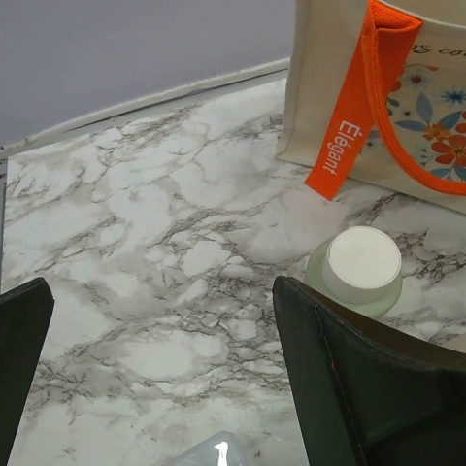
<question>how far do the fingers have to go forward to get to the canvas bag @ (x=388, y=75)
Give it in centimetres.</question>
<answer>19.6</answer>
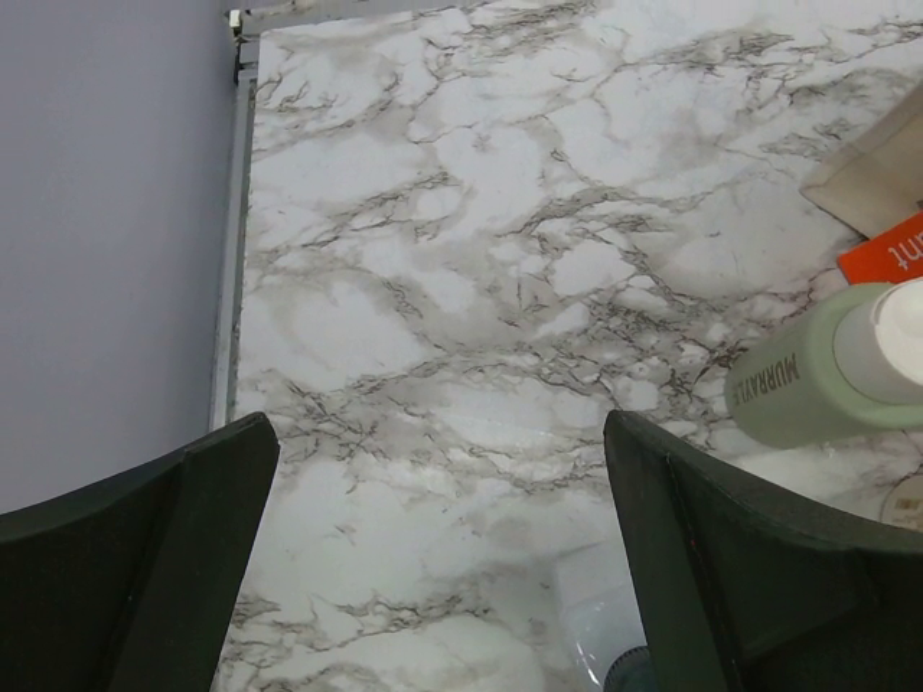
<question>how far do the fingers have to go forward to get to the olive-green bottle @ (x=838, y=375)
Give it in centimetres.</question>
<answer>7.1</answer>
